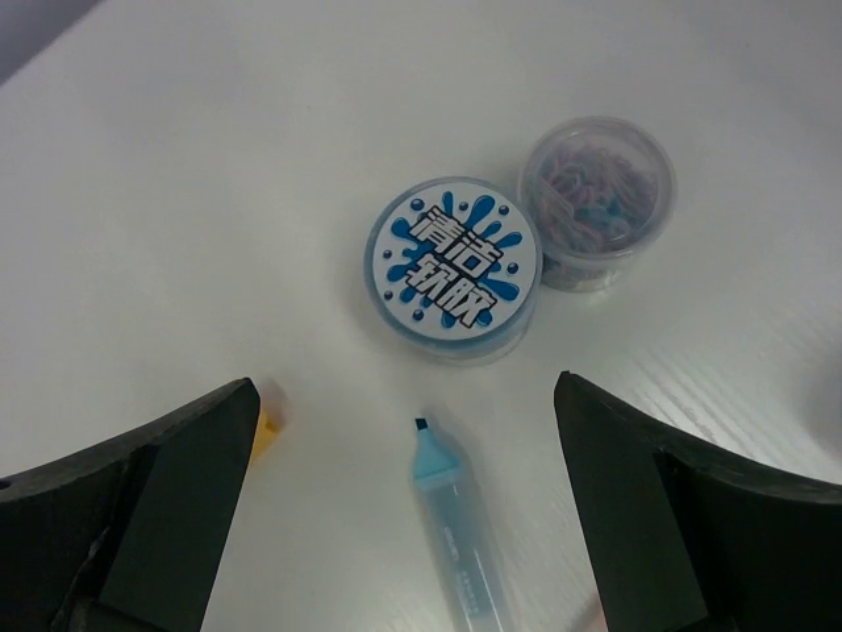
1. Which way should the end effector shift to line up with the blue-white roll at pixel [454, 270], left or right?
Right.
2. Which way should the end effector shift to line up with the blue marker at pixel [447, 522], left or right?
Right.
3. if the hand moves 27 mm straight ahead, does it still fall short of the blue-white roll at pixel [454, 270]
Yes.
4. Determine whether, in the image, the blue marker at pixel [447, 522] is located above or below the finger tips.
Below.
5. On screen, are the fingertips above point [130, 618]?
Yes.
